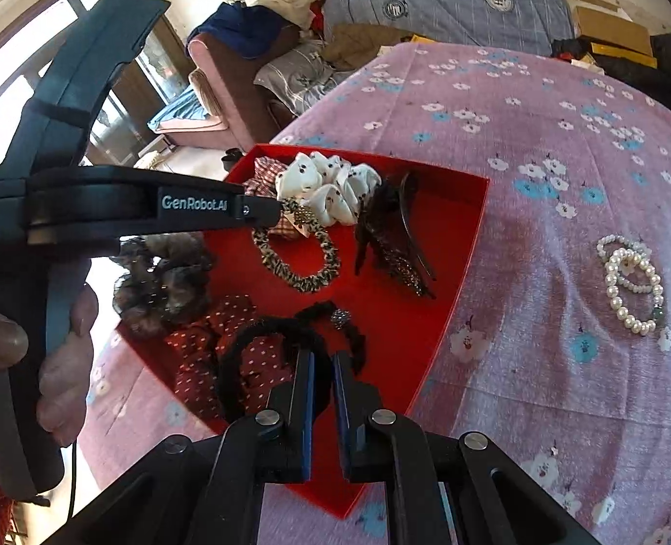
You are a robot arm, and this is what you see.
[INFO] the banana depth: Not in view.
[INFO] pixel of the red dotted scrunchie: (207, 349)
